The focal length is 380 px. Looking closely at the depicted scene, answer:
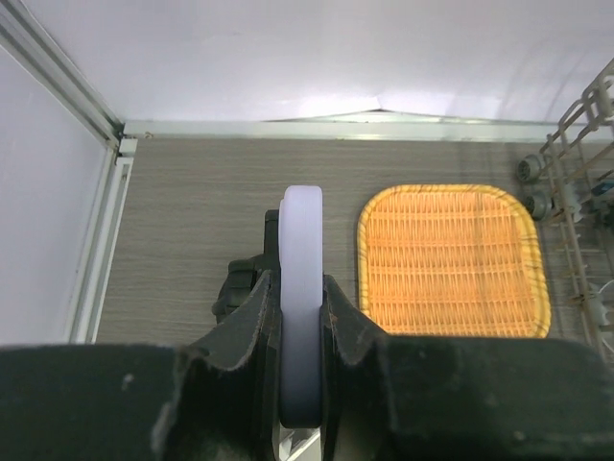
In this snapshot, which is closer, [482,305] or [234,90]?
[482,305]

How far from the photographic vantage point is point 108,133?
1.731ft

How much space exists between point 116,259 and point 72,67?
0.763ft

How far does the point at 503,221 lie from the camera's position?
1.404ft

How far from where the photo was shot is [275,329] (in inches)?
3.48

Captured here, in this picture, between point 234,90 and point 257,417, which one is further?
point 234,90

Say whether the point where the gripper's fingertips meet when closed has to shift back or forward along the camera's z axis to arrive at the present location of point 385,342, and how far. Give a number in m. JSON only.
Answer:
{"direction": "back", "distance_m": 0.110}

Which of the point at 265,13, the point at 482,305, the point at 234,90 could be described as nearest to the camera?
the point at 265,13

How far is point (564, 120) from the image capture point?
0.377 m

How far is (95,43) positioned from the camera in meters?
0.414

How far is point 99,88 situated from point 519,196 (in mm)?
546

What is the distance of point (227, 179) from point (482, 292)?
0.329 metres

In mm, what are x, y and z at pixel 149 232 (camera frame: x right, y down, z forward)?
(-195, 0, 461)

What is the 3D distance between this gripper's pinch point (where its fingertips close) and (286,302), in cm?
4.3

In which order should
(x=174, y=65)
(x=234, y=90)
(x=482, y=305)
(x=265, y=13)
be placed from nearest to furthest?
(x=265, y=13)
(x=482, y=305)
(x=174, y=65)
(x=234, y=90)

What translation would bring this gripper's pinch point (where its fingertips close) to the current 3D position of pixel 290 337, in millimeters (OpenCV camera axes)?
(-2, 11, -45)

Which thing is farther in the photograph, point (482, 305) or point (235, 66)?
point (235, 66)

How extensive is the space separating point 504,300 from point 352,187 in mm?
212

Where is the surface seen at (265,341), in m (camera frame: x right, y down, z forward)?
(-0.009, 0.023, 0.079)

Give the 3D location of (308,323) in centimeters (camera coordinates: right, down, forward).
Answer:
(0.0, 2.5, 10.5)

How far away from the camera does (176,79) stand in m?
0.465

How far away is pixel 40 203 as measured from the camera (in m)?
0.428

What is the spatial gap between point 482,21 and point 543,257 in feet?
0.866

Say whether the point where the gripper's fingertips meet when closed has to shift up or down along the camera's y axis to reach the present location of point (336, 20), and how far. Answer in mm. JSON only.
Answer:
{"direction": "up", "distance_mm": 230}

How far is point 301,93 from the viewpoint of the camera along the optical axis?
1.590 feet

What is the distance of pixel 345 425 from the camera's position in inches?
2.41

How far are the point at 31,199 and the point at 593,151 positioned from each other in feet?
2.173
